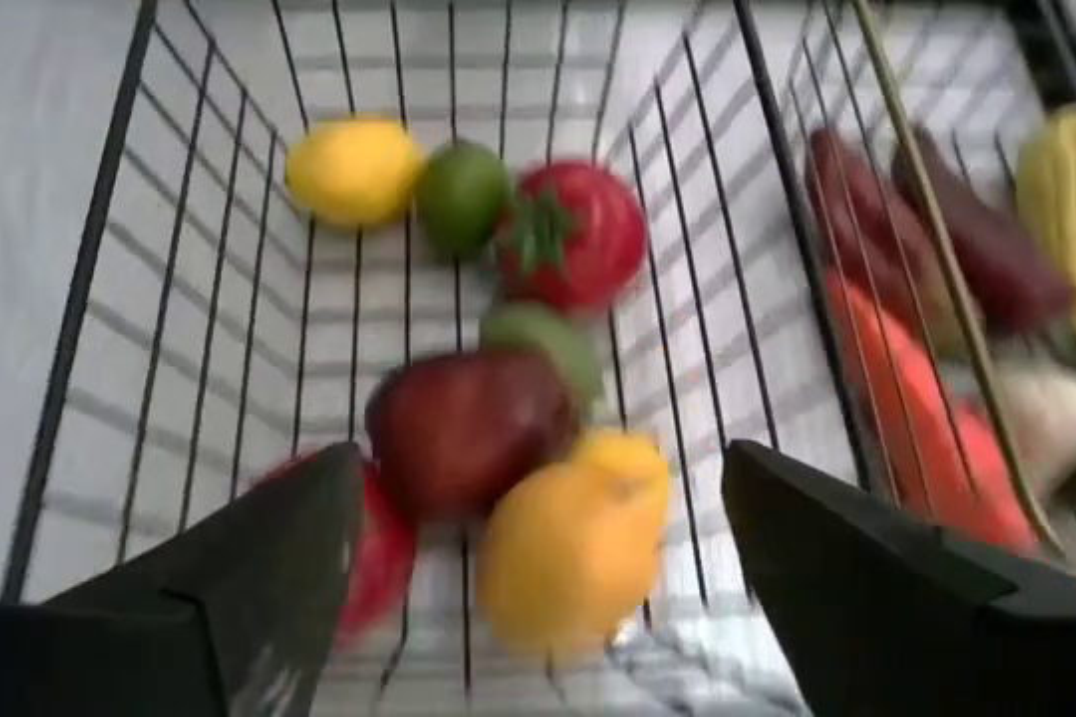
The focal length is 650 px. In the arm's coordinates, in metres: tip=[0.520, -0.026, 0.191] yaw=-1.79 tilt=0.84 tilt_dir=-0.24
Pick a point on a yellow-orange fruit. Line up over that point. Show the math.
Yellow-orange fruit: at (570, 538)
Spot straight below the gripper: (502, 580)
Error right in the image: about 0.020 m
Error up in the image: about 0.010 m
Image right, in the arm's axes = (cos(yaw), sin(yaw)) = (cos(-1.79), sin(-1.79)) = (-0.217, -0.976)
Image up, in the arm's axes = (-sin(yaw), cos(yaw)) = (0.976, -0.217)
Move = error right * image right + error up * image up = 0.020 * (-0.217, -0.976) + 0.010 * (0.976, -0.217) = (0.005, -0.022) m
New position = tip + move = (0.520, -0.026) + (0.005, -0.022) = (0.525, -0.048) m
Length of the move = sqrt(0.005^2 + (-0.022)^2) = 0.023 m
Lined up to begin with (within 0.02 m)? 0.023 >= 0.02, so no
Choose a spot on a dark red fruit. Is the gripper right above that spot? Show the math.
Dark red fruit: at (467, 427)
Spot straight below the gripper: (502, 580)
Error right in the image: about -0.012 m
Error up in the image: about 0.049 m
Image right, in the arm's axes = (cos(yaw), sin(yaw)) = (cos(-1.79), sin(-1.79)) = (-0.217, -0.976)
Image up, in the arm's axes = (-sin(yaw), cos(yaw)) = (0.976, -0.217)
Move = error right * image right + error up * image up = -0.012 * (-0.217, -0.976) + 0.049 * (0.976, -0.217) = (0.050, 0.001) m
New position = tip + move = (0.520, -0.026) + (0.050, 0.001) = (0.570, -0.025) m
Length of the move = sqrt(0.050^2 + 0.001^2) = 0.050 m
Lined up (within 0.02 m)? 0.050 >= 0.02, so no
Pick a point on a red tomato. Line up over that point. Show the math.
Red tomato: at (570, 232)
Spot straight below the gripper: (502, 580)
Error right in the image: about 0.029 m
Error up in the image: about 0.140 m
Image right, in the arm's axes = (cos(yaw), sin(yaw)) = (cos(-1.79), sin(-1.79)) = (-0.217, -0.976)
Image up, in the arm's axes = (-sin(yaw), cos(yaw)) = (0.976, -0.217)
Move = error right * image right + error up * image up = 0.029 * (-0.217, -0.976) + 0.140 * (0.976, -0.217) = (0.130, -0.059) m
New position = tip + move = (0.520, -0.026) + (0.130, -0.059) = (0.650, -0.085) m
Length of the move = sqrt(0.130^2 + (-0.059)^2) = 0.143 m
Lined up to begin with (within 0.02 m)? 0.143 >= 0.02, so no
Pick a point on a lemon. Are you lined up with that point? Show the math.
Lemon: at (353, 168)
Spot straight below the gripper: (502, 580)
Error right in the image: about -0.067 m
Error up in the image: about 0.186 m
Image right, in the arm's axes = (cos(yaw), sin(yaw)) = (cos(-1.79), sin(-1.79)) = (-0.217, -0.976)
Image up, in the arm's axes = (-sin(yaw), cos(yaw)) = (0.976, -0.217)
Move = error right * image right + error up * image up = -0.067 * (-0.217, -0.976) + 0.186 * (0.976, -0.217) = (0.196, 0.025) m
New position = tip + move = (0.520, -0.026) + (0.196, 0.025) = (0.716, -0.001) m
Length of the move = sqrt(0.196^2 + 0.025^2) = 0.198 m
Lined up (within 0.02 m)? 0.198 >= 0.02, so no
